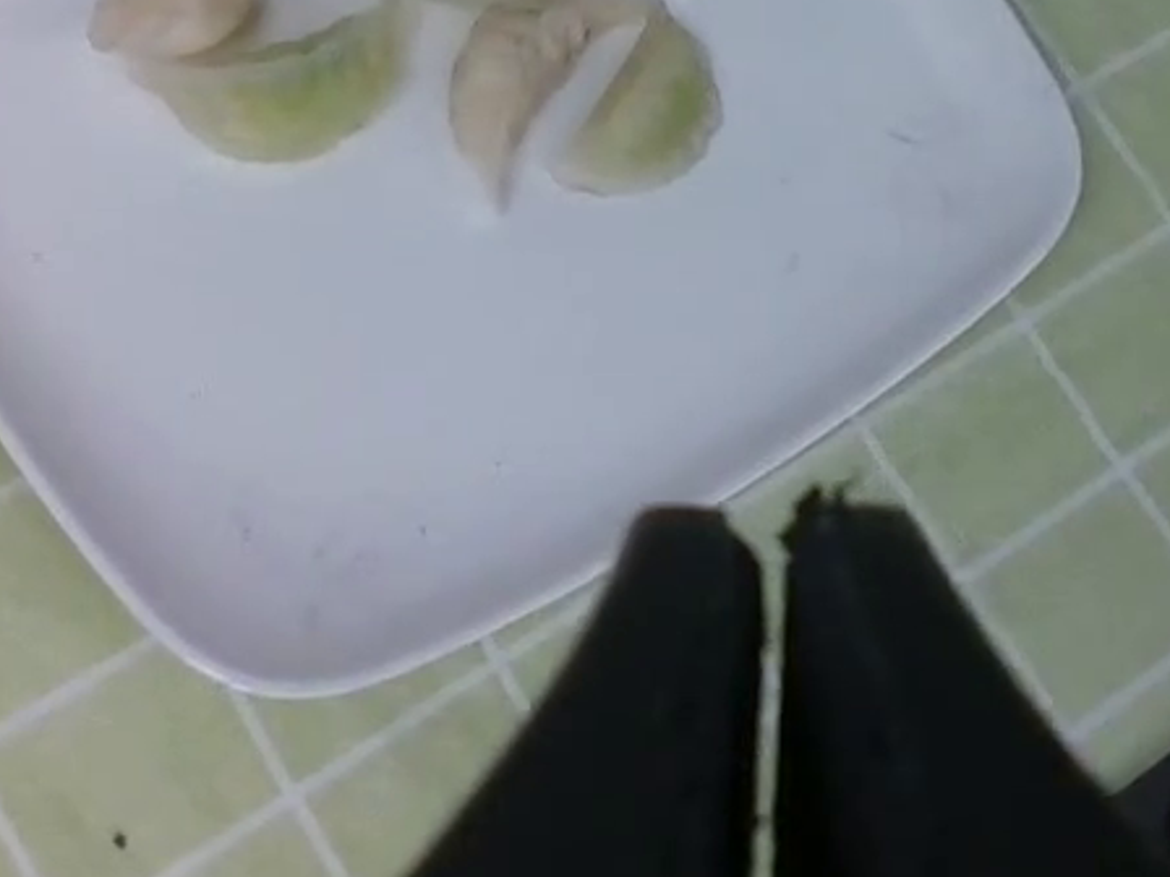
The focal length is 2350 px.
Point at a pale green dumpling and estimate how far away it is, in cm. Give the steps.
Pixel: (270, 97)
Endpoints: (180, 122), (402, 62)
Span in pixels = sqrt((402 - 180)^2 + (122 - 62)^2) = 230 px
True span ≈ 4.8 cm
Depth = focal length * true span / span in pixels = 2350 * 4.8 / 230 = 49.0 cm
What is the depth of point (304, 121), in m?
0.49
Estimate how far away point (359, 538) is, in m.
0.47
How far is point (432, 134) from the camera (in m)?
0.50
